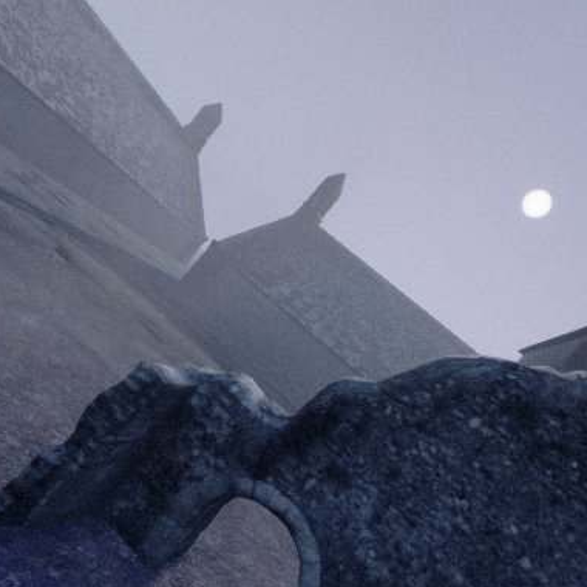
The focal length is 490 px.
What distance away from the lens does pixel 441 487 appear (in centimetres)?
417

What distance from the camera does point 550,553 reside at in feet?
12.5

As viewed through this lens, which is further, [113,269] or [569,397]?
[113,269]

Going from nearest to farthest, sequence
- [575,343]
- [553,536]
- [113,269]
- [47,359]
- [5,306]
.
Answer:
[553,536]
[47,359]
[5,306]
[575,343]
[113,269]

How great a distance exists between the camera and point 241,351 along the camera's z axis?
23564mm

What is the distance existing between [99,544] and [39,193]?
19123 millimetres

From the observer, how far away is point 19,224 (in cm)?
1346

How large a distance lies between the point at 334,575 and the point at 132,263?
2017 centimetres

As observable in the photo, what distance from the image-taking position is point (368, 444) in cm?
442

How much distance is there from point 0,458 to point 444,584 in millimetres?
4230

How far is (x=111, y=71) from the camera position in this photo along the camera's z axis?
112 ft

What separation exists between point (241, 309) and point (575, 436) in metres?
26.7

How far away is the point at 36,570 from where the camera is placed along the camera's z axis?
3661 mm

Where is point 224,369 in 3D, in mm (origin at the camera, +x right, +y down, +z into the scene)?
(-2292, 2652, 16435)

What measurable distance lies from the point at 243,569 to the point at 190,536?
132 cm

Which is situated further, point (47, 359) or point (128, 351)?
point (128, 351)

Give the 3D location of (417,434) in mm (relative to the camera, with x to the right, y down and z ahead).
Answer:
(1136, 1303, 4347)

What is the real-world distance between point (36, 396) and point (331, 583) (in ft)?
13.9

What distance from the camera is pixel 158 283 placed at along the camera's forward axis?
75.6 ft

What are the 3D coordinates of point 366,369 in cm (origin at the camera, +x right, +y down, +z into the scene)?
(426, 454, 2807)

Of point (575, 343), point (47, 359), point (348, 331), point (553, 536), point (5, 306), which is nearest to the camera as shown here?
point (553, 536)

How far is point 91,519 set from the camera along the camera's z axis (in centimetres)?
468

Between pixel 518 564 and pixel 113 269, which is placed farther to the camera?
pixel 113 269
